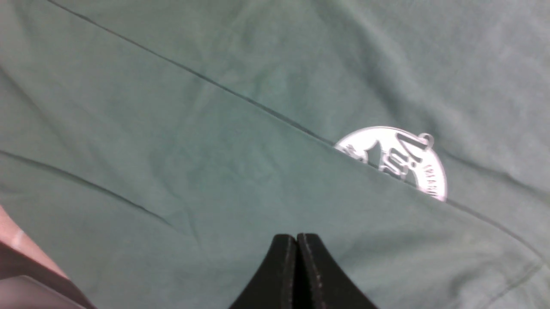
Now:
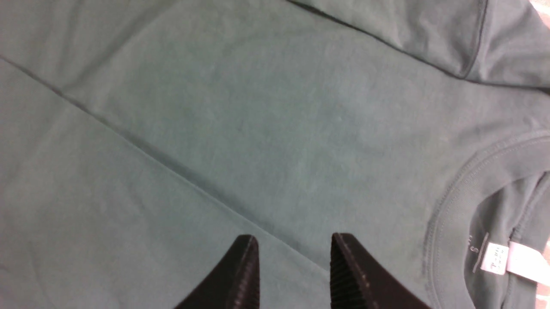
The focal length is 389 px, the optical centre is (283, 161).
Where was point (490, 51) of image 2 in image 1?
out of view
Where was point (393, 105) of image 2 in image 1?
out of view
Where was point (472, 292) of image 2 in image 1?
out of view
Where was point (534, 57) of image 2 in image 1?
out of view
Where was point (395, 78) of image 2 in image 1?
out of view
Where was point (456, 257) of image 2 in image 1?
out of view
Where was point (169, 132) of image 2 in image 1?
out of view
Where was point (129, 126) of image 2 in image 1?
out of view
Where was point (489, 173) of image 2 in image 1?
out of view
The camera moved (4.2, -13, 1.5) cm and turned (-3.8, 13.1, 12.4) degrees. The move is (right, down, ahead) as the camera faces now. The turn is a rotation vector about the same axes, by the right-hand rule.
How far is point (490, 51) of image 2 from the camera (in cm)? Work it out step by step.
Same point in image 1: out of view, so can't triangulate
Depth by eye ~ 27.5 cm
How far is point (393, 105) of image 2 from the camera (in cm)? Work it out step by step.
Same point in image 1: out of view, so can't triangulate
Depth by eye ~ 26.8 cm
